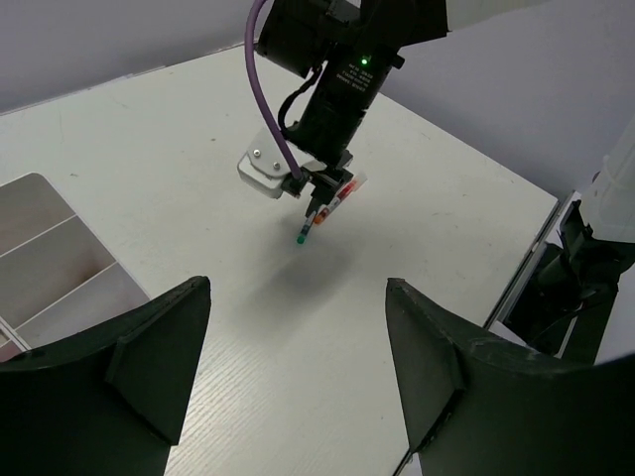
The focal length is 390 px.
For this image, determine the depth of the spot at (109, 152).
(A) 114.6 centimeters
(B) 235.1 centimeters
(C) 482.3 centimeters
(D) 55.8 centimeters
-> (D)
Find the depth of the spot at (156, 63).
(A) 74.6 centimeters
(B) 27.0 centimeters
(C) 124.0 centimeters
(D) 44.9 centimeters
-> (A)
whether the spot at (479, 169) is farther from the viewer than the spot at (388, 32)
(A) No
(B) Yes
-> (B)
